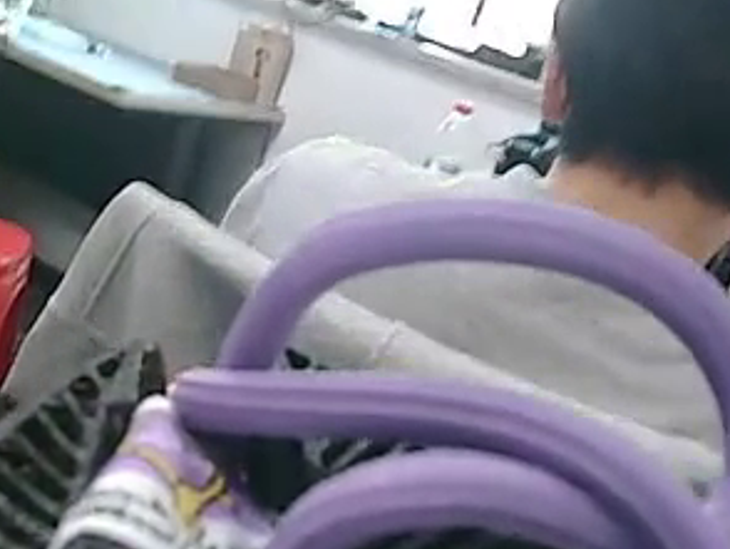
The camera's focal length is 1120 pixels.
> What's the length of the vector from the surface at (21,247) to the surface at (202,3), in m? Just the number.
1.34
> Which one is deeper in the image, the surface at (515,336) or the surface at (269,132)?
surface at (269,132)
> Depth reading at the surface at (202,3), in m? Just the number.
3.17
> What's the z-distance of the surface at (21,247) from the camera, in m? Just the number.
2.06
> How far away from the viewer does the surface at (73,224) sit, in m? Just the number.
2.97
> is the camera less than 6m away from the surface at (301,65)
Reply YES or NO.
YES
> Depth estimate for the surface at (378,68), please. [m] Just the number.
2.82
